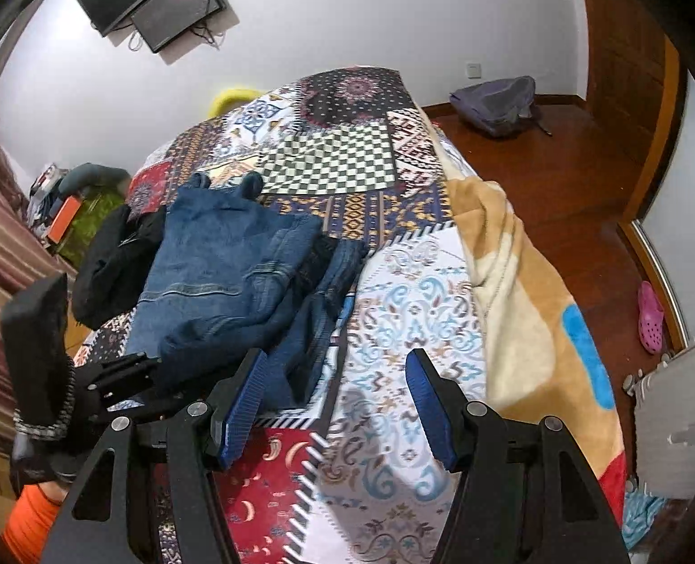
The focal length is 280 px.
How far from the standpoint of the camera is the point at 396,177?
386 mm

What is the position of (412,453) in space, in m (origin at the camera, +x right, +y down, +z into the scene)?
(0.036, 0.092, 0.127)

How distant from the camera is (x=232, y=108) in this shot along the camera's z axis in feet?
3.67

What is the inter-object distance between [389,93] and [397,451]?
2.120 feet

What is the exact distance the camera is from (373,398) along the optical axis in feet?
0.51

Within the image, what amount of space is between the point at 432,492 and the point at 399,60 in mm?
1531

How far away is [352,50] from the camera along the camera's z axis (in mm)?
969

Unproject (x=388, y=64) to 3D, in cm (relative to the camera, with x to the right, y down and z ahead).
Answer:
(21.8, -107.2, 104.7)

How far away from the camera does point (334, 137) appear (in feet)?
1.57

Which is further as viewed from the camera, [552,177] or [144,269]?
[552,177]

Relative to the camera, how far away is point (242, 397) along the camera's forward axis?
0.261 feet

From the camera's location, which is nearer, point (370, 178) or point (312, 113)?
point (370, 178)

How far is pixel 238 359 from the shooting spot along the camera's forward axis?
0.17 m

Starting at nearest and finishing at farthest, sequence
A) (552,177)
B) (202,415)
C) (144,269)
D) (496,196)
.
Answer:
(202,415), (496,196), (144,269), (552,177)

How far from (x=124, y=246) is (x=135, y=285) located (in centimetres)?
7.6

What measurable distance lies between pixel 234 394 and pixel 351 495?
0.10 metres

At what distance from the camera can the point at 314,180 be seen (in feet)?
1.37

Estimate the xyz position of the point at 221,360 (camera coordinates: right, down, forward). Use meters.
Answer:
(-0.082, 0.052, 0.163)

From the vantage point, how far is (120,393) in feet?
0.35

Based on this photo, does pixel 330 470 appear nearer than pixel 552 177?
Yes

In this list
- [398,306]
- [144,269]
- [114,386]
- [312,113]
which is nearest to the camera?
[114,386]

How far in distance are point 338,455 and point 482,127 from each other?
1.36 m

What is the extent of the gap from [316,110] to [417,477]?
2.067ft
